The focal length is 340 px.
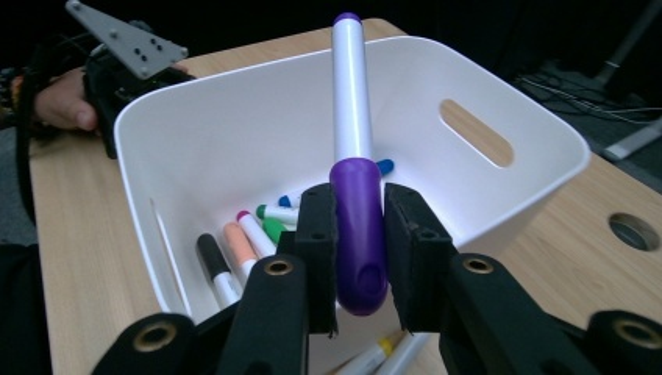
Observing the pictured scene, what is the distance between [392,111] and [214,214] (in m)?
0.20

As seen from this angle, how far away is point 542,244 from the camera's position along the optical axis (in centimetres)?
33.8

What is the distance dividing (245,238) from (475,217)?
0.21m

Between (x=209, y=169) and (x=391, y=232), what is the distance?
22.5 cm

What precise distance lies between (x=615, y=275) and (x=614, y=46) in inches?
79.31

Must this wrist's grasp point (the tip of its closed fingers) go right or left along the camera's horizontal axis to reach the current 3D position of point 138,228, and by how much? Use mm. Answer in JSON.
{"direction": "left", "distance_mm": 93}

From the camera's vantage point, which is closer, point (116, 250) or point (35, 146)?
point (116, 250)

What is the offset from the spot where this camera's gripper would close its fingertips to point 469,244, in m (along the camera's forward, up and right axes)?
(0.051, -0.021, 0.058)

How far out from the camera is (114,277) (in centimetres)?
28.6

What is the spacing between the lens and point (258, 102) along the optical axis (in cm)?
26.2

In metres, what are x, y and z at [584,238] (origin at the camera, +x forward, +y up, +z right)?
(0.346, -0.052, 0.261)

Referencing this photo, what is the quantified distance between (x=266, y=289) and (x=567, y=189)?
0.44 metres

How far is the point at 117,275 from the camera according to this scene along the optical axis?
28.8 cm

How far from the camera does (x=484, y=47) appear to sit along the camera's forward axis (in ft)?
4.99

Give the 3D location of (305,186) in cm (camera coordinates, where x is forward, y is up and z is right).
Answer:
(34.9, 0.1, -2.6)

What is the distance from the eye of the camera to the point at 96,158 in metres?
0.37

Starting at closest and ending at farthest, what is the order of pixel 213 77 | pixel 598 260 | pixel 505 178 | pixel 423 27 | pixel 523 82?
pixel 213 77 < pixel 505 178 < pixel 598 260 < pixel 423 27 < pixel 523 82

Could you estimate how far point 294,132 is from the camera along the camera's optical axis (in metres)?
0.30

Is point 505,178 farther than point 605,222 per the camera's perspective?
No

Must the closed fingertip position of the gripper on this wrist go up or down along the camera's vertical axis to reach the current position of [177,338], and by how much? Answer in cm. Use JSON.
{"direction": "down", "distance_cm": 1.8}

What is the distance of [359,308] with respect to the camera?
0.09 metres

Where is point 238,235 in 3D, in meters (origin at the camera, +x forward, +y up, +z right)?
(0.296, -0.042, -0.081)

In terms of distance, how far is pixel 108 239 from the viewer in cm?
30.9

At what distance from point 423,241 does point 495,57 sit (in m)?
1.74

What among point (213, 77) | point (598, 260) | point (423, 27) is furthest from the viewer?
point (423, 27)

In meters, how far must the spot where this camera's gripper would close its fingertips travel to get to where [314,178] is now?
0.24
